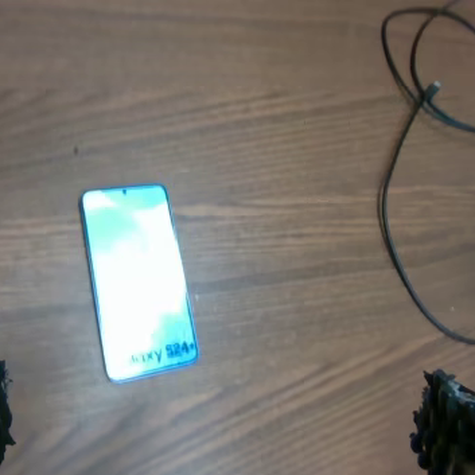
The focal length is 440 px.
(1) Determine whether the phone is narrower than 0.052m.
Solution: No.
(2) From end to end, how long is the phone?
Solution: 0.157m.
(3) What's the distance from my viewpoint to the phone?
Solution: 0.355m.
